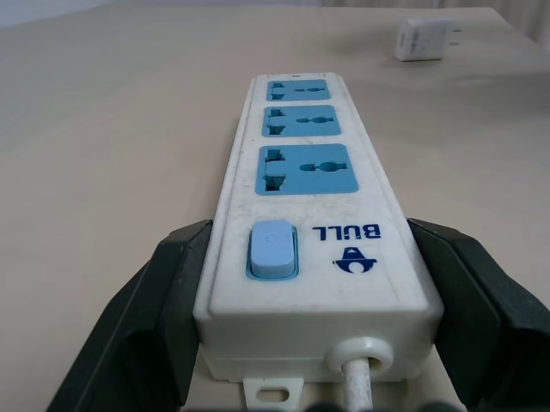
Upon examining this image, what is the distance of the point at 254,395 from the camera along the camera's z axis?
0.292ft

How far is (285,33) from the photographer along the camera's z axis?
0.454m

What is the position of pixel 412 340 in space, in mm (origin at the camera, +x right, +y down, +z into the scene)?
(32, 31, 78)

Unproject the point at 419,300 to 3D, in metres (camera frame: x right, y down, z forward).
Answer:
(0.031, 0.020, 0.073)

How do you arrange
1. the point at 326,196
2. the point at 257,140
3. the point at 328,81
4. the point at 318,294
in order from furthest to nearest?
the point at 328,81 > the point at 257,140 > the point at 326,196 > the point at 318,294

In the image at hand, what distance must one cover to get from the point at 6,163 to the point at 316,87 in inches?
7.35

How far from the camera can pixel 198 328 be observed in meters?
0.077

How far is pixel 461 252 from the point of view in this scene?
0.072m

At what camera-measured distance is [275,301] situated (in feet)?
0.245

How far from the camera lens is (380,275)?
3.12 inches

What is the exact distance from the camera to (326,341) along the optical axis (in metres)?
0.079

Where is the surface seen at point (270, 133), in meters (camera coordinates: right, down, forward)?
(-0.002, -0.033, 0.150)

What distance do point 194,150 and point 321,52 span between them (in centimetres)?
23.8

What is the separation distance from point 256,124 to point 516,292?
0.118m

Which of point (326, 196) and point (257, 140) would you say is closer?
point (326, 196)

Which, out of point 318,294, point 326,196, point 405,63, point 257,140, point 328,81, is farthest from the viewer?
point 405,63

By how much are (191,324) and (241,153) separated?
0.075m

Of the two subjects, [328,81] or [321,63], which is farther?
[321,63]

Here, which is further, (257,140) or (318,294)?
(257,140)

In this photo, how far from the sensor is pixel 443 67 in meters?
0.317

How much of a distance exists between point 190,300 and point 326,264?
0.107 feet

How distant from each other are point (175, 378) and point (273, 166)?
75 mm

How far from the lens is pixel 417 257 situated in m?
0.084
